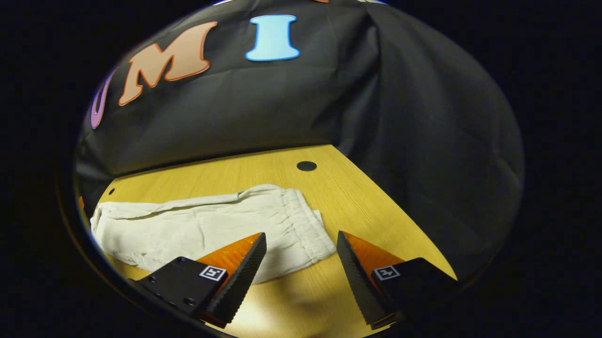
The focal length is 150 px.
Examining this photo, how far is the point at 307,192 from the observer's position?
1.034 ft

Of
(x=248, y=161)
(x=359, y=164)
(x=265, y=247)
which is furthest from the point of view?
(x=359, y=164)

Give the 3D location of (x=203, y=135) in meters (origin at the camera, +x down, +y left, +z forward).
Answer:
(-0.137, 0.322, 0.405)

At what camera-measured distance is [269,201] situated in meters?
0.266

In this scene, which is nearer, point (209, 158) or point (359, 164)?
point (209, 158)

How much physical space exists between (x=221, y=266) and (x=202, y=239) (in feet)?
0.507

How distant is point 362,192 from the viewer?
0.316 meters

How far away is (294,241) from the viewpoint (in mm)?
187

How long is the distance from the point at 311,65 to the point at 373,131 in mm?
400

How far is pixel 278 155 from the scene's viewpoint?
0.492m

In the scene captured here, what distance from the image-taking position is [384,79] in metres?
0.421

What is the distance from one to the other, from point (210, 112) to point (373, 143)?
64.7cm

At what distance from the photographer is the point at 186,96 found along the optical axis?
1.016ft

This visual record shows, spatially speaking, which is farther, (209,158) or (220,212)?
(209,158)

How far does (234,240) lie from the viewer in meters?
0.187

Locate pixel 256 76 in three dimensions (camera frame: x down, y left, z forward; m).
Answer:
(-0.319, 0.134, 0.341)

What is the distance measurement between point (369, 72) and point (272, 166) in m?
0.529
